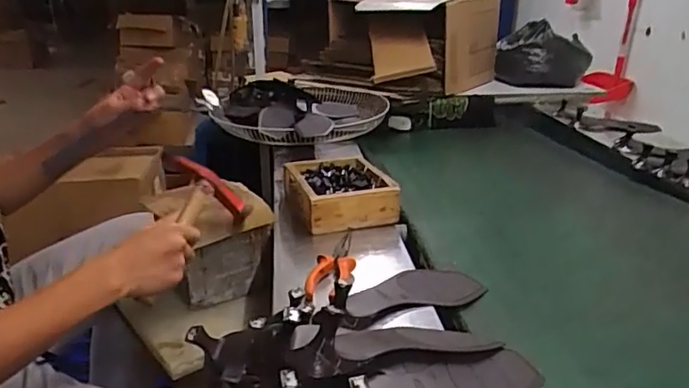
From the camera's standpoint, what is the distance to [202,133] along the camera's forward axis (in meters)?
1.67

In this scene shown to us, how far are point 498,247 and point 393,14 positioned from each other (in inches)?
44.17

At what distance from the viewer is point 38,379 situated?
669mm

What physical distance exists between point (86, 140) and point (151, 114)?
4.02 inches

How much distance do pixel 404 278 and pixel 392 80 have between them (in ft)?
3.06

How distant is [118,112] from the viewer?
807 millimetres

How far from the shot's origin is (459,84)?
190.7 cm

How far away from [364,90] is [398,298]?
3.220ft

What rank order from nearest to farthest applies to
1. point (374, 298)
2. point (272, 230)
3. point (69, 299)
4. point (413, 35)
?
point (69, 299) < point (374, 298) < point (272, 230) < point (413, 35)

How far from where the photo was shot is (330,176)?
3.128ft

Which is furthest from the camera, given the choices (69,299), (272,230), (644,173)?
(644,173)

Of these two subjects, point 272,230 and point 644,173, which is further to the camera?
point 644,173

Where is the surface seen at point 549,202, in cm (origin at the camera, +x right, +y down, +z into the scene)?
(40.0, 1.6, 107.6)

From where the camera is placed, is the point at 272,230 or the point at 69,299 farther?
the point at 272,230

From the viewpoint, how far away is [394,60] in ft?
5.32

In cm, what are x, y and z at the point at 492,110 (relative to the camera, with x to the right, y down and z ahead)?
(46.5, -26.1, 173.0)

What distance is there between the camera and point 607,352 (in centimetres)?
61.0

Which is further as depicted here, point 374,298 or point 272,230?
point 272,230

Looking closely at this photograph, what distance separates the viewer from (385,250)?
2.728ft

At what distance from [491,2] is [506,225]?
1.13 meters

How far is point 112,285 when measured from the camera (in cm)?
61.4

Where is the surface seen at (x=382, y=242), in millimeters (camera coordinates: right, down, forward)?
(58, 74, 843)

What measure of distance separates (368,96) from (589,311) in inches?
38.44
